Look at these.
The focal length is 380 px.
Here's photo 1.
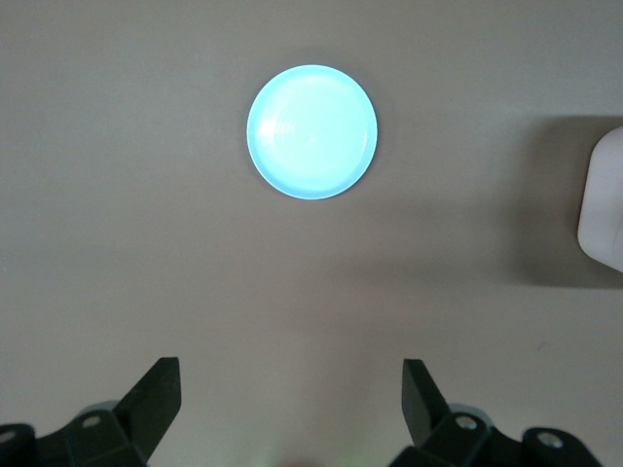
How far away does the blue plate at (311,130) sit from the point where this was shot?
54.6 cm
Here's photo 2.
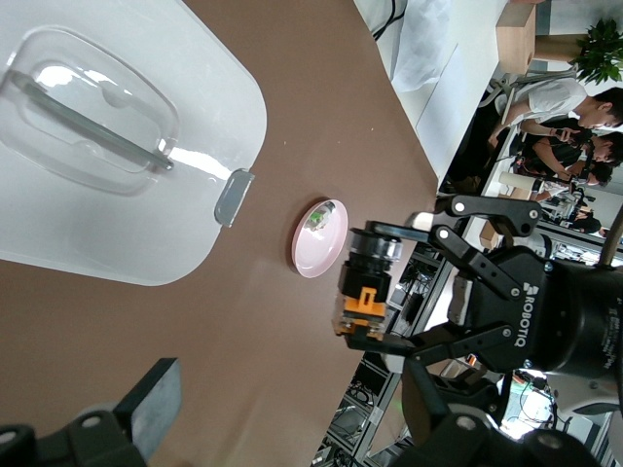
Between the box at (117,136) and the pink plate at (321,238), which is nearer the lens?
the box
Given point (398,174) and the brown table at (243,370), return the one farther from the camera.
point (398,174)
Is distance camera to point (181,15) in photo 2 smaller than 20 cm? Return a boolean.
false
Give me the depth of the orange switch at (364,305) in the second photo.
23.5 cm
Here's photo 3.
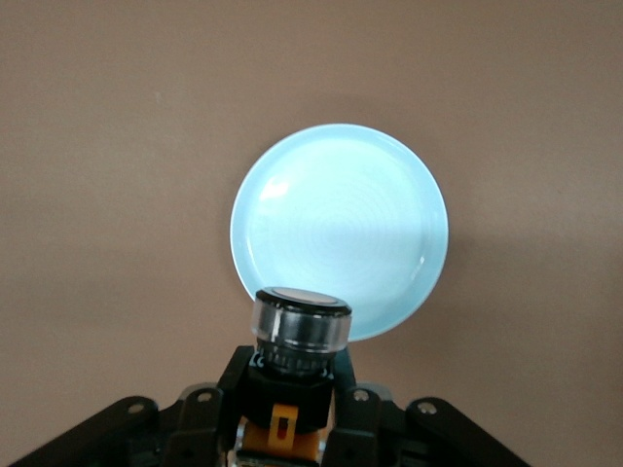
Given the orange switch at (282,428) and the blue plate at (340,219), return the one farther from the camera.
the blue plate
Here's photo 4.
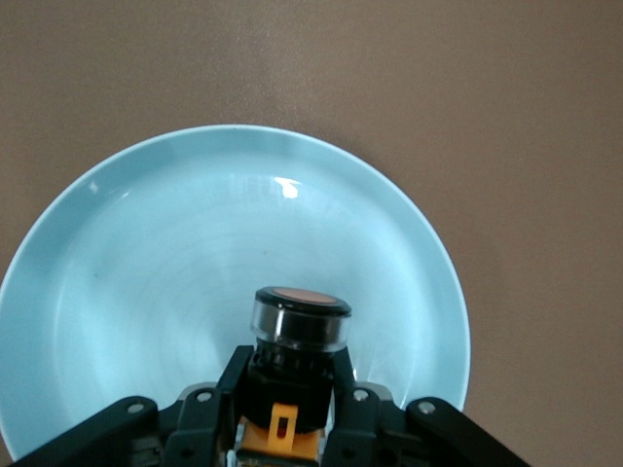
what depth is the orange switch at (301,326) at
12.3 cm
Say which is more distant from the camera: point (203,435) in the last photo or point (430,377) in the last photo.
point (430,377) in the last photo
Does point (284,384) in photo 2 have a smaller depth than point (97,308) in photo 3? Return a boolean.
false
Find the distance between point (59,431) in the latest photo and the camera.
15.4 cm
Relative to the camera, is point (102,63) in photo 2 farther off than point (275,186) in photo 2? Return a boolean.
false
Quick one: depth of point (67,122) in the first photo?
55.9 cm
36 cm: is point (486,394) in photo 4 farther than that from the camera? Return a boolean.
false
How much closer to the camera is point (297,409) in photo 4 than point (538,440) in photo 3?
24.1 cm
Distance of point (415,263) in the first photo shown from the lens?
58.9 cm
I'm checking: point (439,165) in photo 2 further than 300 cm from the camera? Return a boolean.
false
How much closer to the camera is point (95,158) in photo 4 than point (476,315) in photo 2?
9.2 cm
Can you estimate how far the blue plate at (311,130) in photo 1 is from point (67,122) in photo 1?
36.6 cm
